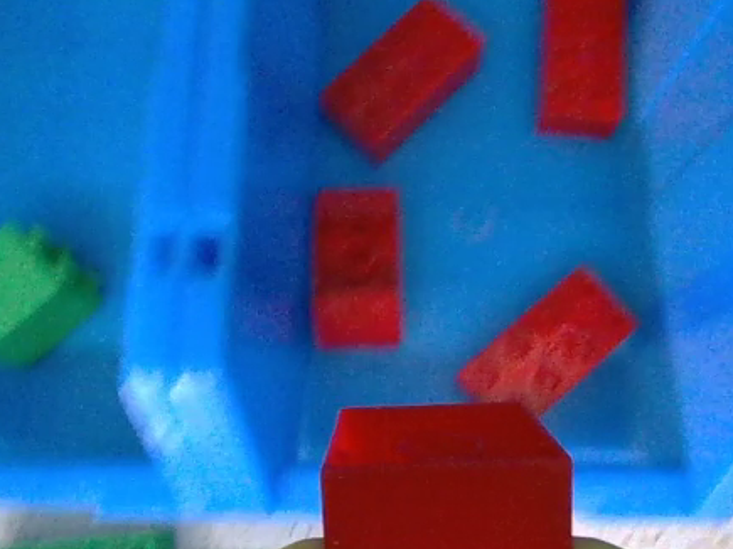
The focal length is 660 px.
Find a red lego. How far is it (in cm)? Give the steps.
Position in the image: (427, 54)
Opposite edges: (346, 132), (461, 21)
Size in pixels = sqrt((461 - 346)^2 + (132 - 21)^2) = 160 px
Physical size: about 6.4 cm
Depth = focal length * physical size / size in pixels = 660 * 6.4 / 160 = 26.4 cm
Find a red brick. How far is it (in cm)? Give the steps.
Position in the image: (531, 366)
Opposite edges: (519, 320), (577, 383)
Size in pixels = sqrt((577 - 519)^2 + (383 - 320)^2) = 86 px
Physical size: about 3.1 cm
Depth = focal length * physical size / size in pixels = 660 * 3.1 / 86 = 23.8 cm
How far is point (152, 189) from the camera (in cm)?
15.5
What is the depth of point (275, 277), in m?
0.20
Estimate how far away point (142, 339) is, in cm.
14.9
